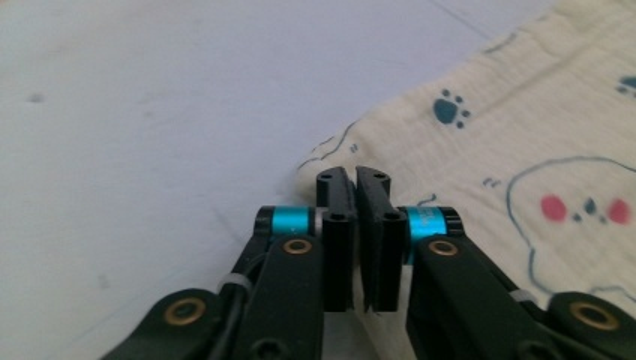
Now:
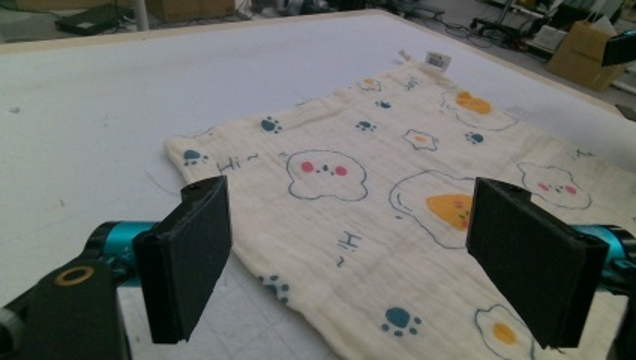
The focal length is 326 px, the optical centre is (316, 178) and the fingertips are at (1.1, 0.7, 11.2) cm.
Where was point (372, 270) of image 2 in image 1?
out of view
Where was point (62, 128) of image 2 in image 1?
[94, 125]
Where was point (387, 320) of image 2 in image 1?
out of view
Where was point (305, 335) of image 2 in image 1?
out of view
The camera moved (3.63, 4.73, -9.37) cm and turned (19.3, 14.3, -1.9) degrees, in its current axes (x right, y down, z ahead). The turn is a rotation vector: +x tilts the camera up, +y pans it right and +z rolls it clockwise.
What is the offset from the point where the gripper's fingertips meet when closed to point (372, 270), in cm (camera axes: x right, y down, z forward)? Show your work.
Same point in image 1: out of view, so can't triangulate
Estimated depth ≈ 16.2 cm
Right of the camera = (x - centre x) * depth / focal length = (372 - 316) * 16.2 / 326 = 2.8 cm
Down from the camera = (y - centre y) * depth / focal length = (270 - 178) * 16.2 / 326 = 4.6 cm
Offset = (right, down, depth) - fingertips = (2.8, 4.6, 16.2) - (1.1, 0.7, 11.2) = (1.7, 3.9, 5.0) cm
Between the fingers? no
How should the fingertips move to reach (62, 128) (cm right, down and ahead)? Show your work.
Same point in image 1: (94, 125)
Lens distortion: small
Without the rotation = (94, 125) rotated by (-19.3, -14.3, 1.9) degrees = (-52, 226)
Shift in x = -52 - 62 = -114 px
Pixels from centre = -52 - 316 = -368 px
Depth = (focal length * move right - pixels from centre * move ahead) / shift = (326 * 3.63 - (-368) * (-9.37)) / (-114) = (1183.38 - 3448.16) / (-114) = -2264.78 / (-114) = 19.9 cm
Right of the camera ≈ -15.7 cm
Down from the camera ≈ -3.1 cm
Offset = (right, down, depth) - fingertips = (-15.7, -3.1, 19.9) - (1.1, 0.7, 11.2) = (-16.8, -3.8, 8.7) cm
Between the fingers? no
